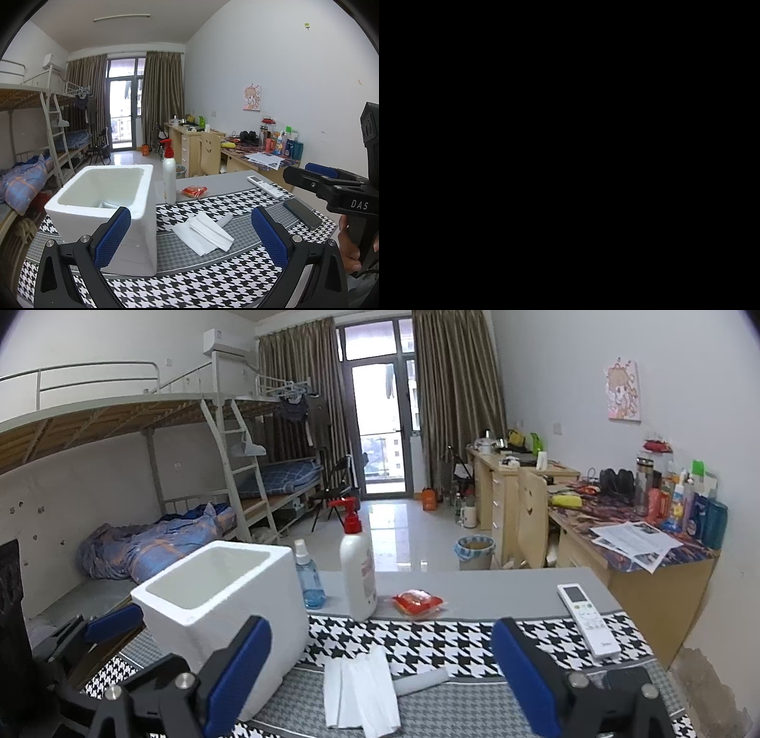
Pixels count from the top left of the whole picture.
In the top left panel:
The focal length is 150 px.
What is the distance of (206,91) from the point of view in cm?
244.6

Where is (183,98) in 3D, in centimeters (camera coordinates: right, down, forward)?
(-17.3, -178.8, 362.3)

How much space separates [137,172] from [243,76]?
5.913ft

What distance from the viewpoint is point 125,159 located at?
3099 mm

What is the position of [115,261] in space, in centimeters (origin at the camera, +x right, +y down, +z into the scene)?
(-12.3, 15.9, 17.8)

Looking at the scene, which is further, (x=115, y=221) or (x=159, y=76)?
(x=159, y=76)

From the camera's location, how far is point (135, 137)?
371.7cm

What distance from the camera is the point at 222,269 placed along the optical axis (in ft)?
0.754

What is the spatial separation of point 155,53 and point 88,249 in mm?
4254

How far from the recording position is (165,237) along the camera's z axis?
12.27 inches

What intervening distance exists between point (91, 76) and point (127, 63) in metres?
1.039

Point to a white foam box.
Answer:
(106, 206)

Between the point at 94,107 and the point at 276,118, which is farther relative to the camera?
the point at 94,107

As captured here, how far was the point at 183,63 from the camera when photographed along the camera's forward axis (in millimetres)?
3330

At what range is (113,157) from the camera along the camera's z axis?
3.161 m

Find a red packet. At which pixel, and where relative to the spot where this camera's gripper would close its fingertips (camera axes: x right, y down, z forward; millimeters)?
[193, 192], offset (12, 55, 352)

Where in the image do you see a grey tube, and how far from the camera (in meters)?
[224, 219], 0.368 meters

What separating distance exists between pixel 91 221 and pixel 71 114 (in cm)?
413.3

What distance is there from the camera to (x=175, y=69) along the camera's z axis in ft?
10.803

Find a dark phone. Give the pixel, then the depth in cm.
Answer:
(302,217), 34.1 cm

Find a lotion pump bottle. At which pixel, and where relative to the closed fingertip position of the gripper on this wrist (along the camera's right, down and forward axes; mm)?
(169, 177), offset (-59, 1, 276)

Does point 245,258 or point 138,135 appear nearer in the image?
point 245,258
